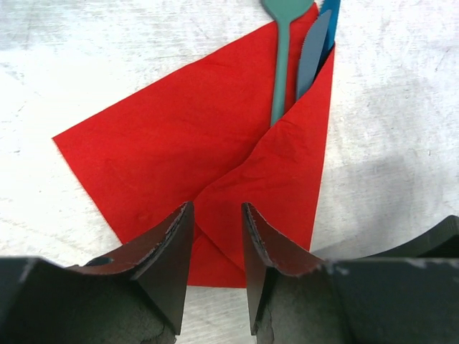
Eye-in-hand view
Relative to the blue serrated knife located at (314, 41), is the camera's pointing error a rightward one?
No.
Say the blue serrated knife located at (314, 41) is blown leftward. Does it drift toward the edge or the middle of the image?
The middle.
